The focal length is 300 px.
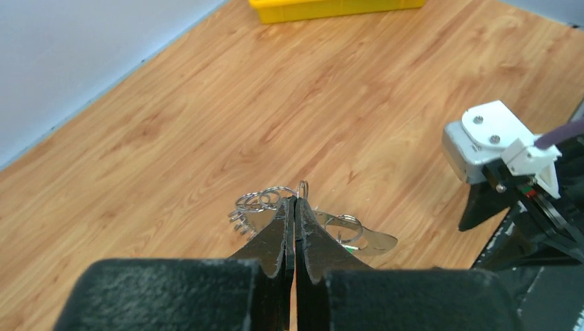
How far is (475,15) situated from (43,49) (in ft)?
2.68

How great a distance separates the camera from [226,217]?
462mm

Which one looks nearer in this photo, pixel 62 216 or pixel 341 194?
pixel 341 194

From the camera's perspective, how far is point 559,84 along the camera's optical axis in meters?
0.50

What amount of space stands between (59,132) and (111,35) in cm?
21.6

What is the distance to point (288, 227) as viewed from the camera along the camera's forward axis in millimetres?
104

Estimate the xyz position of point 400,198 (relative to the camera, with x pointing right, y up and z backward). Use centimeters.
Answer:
(15.4, -4.6, -44.6)

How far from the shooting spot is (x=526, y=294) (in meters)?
0.37

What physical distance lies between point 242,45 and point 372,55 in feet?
0.89

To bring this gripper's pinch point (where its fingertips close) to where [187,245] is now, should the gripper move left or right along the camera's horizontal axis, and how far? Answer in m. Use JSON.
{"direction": "left", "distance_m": 0.165}

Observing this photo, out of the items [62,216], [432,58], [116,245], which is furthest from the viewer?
[432,58]

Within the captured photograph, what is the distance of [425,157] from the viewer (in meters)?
0.47

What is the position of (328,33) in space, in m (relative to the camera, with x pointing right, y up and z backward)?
(0.064, 0.280, -0.616)

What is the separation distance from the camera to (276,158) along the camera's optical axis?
500mm

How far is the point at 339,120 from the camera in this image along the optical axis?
51.9 cm

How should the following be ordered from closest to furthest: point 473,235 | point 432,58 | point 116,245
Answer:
point 473,235 < point 116,245 < point 432,58

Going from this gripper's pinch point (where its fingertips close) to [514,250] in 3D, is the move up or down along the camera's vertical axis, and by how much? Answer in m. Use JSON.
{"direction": "down", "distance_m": 0.051}

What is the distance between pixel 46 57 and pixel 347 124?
55.0 centimetres

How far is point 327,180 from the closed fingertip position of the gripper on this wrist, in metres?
0.33

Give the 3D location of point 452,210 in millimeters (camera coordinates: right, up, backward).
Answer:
(225, -61, -429)

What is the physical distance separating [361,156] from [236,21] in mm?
432

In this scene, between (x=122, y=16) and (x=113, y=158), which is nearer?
(x=113, y=158)

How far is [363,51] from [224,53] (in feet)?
0.94

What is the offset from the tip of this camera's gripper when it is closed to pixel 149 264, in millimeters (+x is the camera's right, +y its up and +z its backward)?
(-16, 6, 115)

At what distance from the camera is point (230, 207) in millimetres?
470

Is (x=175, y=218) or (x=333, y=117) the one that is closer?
(x=175, y=218)

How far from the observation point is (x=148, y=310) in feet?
0.10
